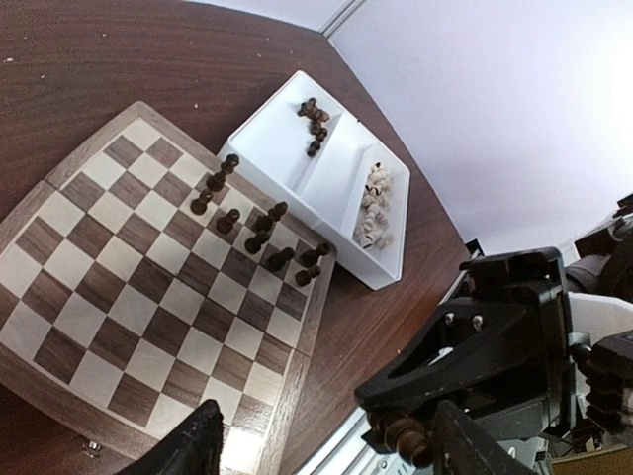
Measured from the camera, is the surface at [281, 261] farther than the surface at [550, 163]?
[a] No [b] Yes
[a]
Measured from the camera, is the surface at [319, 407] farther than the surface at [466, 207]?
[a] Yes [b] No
[b]
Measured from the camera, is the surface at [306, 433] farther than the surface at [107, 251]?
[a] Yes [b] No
[a]
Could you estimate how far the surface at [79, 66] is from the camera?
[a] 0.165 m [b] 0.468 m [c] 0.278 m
[c]
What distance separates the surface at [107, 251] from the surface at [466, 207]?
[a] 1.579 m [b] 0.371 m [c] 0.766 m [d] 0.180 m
[c]
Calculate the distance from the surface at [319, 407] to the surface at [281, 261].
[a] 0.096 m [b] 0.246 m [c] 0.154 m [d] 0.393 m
[c]
